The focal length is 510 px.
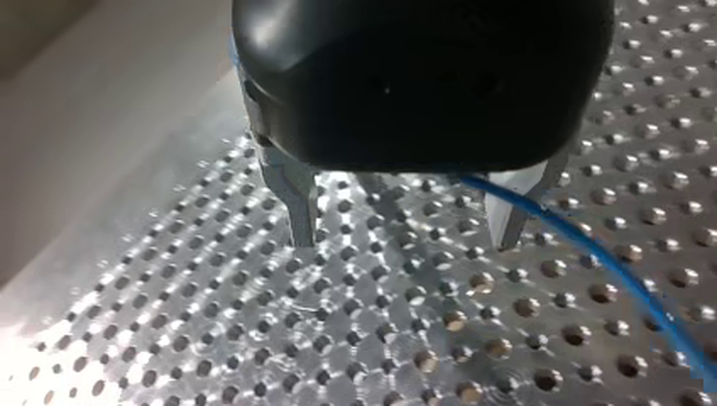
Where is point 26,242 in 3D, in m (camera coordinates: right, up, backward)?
(-0.948, -0.066, -1.444)

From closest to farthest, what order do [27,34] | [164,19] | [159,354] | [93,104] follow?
[159,354] < [93,104] < [164,19] < [27,34]

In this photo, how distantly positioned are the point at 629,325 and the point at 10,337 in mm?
303

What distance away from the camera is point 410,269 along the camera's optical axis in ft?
0.745

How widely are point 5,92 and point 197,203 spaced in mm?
2225

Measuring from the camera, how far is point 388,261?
0.232 meters

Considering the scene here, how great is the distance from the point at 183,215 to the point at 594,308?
0.215 m

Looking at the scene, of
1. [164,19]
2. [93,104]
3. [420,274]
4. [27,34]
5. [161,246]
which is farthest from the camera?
[27,34]

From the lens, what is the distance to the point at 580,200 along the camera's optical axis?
0.220 meters

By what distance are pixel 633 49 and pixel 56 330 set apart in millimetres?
329

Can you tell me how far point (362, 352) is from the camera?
212 mm

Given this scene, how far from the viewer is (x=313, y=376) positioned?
21.3 cm

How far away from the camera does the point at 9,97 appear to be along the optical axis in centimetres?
198.6

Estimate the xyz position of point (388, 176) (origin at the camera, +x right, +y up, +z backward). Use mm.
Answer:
(12, 21, -259)

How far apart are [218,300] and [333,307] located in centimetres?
6.1

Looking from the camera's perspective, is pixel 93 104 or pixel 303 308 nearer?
pixel 303 308

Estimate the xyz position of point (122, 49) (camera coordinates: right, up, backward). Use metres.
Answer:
(-0.892, 0.624, -1.904)

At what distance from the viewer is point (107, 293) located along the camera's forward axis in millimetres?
275

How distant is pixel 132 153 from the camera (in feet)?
5.026

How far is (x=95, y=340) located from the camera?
0.851 ft

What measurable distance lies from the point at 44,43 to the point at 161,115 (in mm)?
960

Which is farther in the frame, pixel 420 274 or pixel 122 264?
pixel 122 264

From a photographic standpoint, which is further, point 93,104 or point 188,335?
point 93,104
